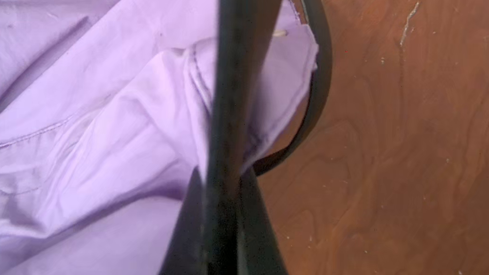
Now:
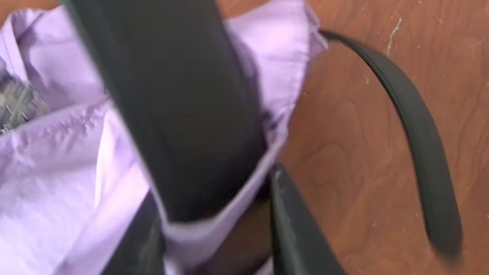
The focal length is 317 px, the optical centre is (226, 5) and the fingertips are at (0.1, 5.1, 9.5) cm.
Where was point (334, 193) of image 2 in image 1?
[344, 170]
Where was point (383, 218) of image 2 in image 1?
[391, 200]
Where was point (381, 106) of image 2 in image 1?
[395, 87]
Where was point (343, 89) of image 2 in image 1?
[357, 67]
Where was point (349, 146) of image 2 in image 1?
[361, 125]
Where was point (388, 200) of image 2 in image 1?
[397, 182]
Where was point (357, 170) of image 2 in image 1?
[368, 149]
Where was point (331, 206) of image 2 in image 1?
[340, 183]
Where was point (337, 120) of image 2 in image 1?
[351, 97]
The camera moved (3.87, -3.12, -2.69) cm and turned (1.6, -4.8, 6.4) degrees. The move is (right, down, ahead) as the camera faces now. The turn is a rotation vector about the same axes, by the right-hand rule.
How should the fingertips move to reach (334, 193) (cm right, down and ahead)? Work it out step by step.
Same point in image 1: (344, 170)
Lens distortion: small
With the camera's turn undone = (344, 170) rotated by (-1.6, 4.8, -6.4) degrees = (397, 172)
Parallax in x = 397 - 334 = 63 px
Pixels from centre = 397 - 226 = 171 px
Depth = (focal length * move right - pixels from centre * move ahead) / parallax = (317 * 3.87 - 171 * (-2.69)) / 63 = (1226.79 - (-459.99)) / 63 = 1686.78 / 63 = 26.8 cm
Right of the camera: about 9.1 cm
Down from the camera: about 14.9 cm
From the fingertips = (right, down, depth) - fingertips = (9.1, 14.9, 26.8) - (0.1, 5.1, 9.5) = (9.0, 9.8, 17.3) cm
Would the fingertips close on that exact spot? no
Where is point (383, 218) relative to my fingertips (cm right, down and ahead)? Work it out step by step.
Same point in image 1: (391, 200)
Lens distortion: small
With the camera's turn undone = (391, 200) rotated by (-1.6, 4.8, -6.4) degrees = (453, 200)
Parallax in x = 453 - 383 = 70 px
Pixels from centre = 453 - 226 = 227 px
Depth = (focal length * move right - pixels from centre * move ahead) / parallax = (317 * 3.87 - 227 * (-2.69)) / 70 = (1226.79 - (-610.63)) / 70 = 1837.42 / 70 = 26.2 cm
Right of the camera: about 13.1 cm
Down from the camera: about 16.5 cm
From the fingertips = (right, down, depth) - fingertips = (13.1, 16.5, 26.2) - (0.1, 5.1, 9.5) = (13.0, 11.4, 16.7) cm
Would the fingertips close on that exact spot? no
